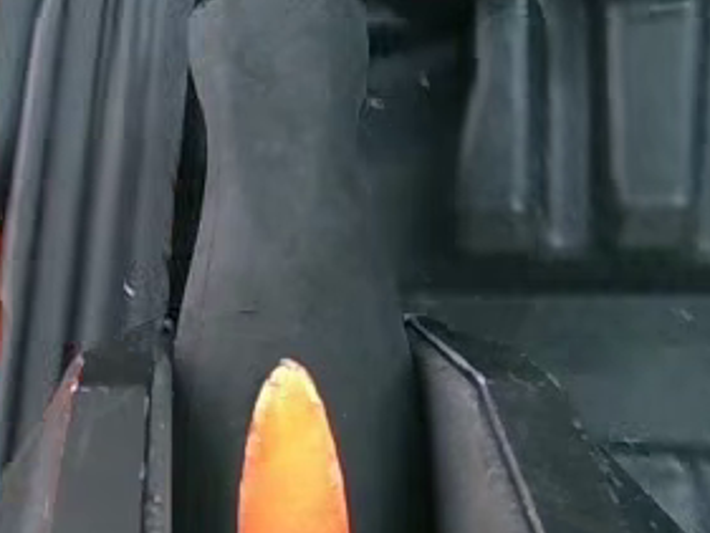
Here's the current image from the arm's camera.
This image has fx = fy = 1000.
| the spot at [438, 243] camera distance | 12 centimetres |
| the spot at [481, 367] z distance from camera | 8 centimetres |
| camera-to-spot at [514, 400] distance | 8 centimetres |
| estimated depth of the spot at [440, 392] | 8 centimetres |
